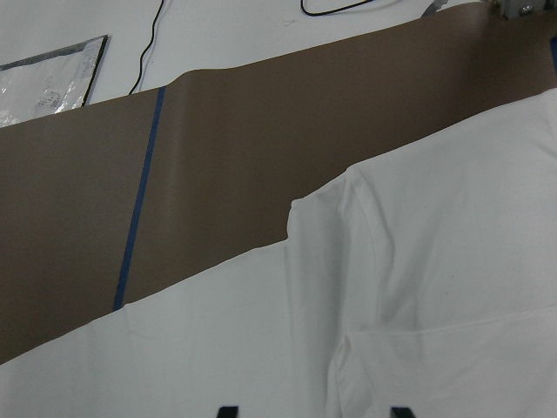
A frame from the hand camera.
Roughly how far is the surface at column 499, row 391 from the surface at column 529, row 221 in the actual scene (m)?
0.115
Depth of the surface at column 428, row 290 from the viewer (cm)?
28.6
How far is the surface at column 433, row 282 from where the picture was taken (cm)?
28.7
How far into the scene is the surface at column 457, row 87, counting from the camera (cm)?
34.2
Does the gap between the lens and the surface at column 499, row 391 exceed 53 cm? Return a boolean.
False
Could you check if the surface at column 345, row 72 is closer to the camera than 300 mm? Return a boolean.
False
